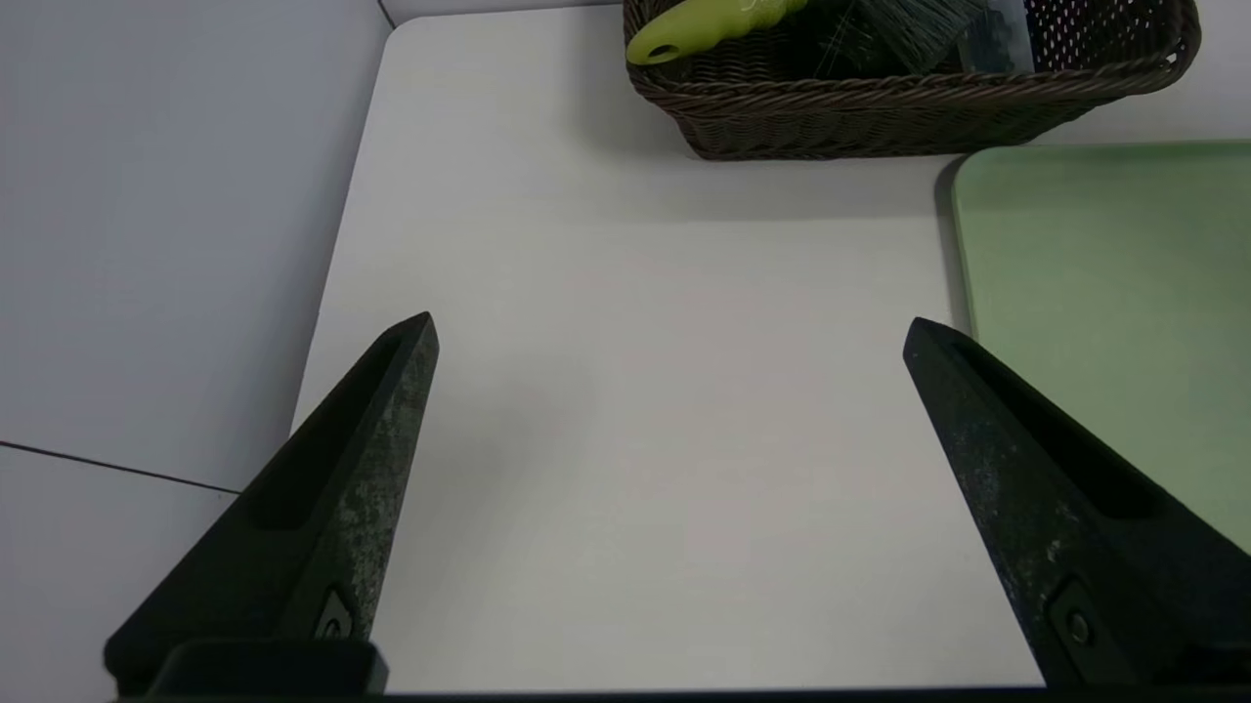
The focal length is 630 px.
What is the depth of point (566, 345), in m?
0.407
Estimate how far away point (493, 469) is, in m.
0.382
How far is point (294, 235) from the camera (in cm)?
43.9
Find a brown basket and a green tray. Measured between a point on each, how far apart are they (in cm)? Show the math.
Brown basket: pixel (1114, 45), depth ~ 35.7 cm
Green tray: pixel (1105, 227), depth ~ 38.9 cm
Difference across the image ~ 10.0 cm
Depth difference = 38.9 - 35.7 = 3.2 cm
Distance = sqrt(difference across the image**2 + depth difference**2) = sqrt(10.0**2 + 3.2**2) = 10.5 cm
